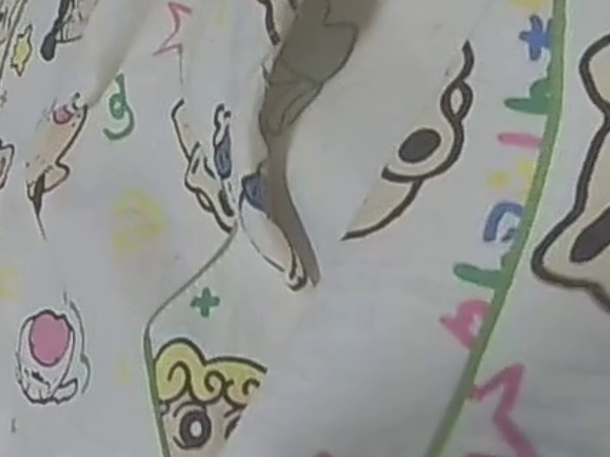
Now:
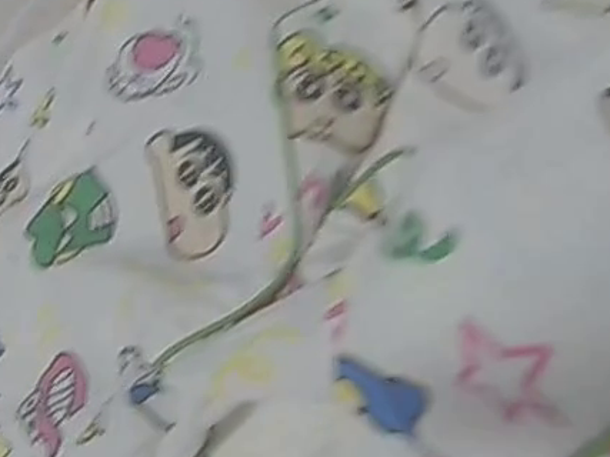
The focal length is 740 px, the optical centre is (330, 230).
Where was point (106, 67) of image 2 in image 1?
[12, 354]
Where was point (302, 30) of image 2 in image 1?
[178, 335]
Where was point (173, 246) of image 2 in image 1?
out of view
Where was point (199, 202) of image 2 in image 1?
out of view
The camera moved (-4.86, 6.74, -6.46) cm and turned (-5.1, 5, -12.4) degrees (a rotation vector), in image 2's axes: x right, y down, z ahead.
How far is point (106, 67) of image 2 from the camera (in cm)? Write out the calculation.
Match in image 1: (12, 354)
Lens distortion: too large to triangulate
Depth by eye ≈ 32.2 cm
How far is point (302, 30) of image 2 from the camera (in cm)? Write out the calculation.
Match in image 1: (178, 335)
Lens distortion: small
Without the rotation = (178, 335) rotated by (5.1, -5, 12.4) degrees = (99, 228)
Parallax in x = 99 - 302 = -203 px
Pixels from centre = 99 - 330 = -231 px
Depth = (focal length · move right - pixels from centre · move ahead) / parallax = (740 · (-4.86) - (-231) · (-6.46)) / (-203) = (-3596.4 - 1492.26) / (-203) = -5088.66 / (-203) = 25.1 cm
